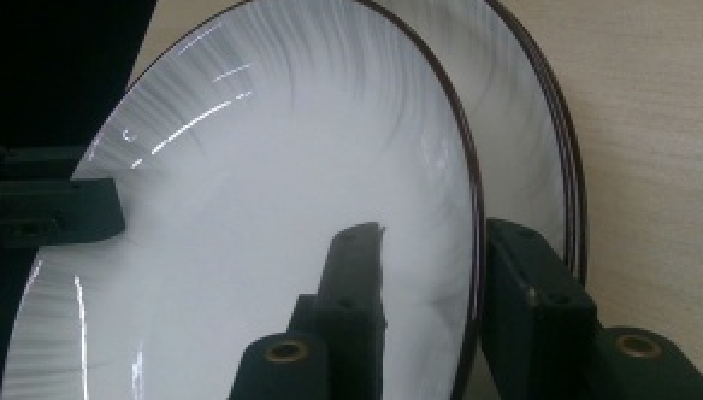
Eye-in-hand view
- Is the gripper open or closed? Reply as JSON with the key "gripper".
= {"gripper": "open"}
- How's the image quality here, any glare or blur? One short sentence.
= The image is a bit soft and dim, with bright glare streaks on the left side of the glossy surface.
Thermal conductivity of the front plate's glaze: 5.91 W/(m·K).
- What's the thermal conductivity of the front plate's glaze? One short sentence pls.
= The front plate's glaze has a thermal conductivity of 5.91 W/(m·K).
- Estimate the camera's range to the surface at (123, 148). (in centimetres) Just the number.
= 20.8
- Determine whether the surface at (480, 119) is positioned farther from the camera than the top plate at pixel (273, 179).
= Nope.
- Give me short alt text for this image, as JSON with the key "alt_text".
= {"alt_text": "Glossy white plates with dark rims and grey streaks, seen between dark gripper fingers"}
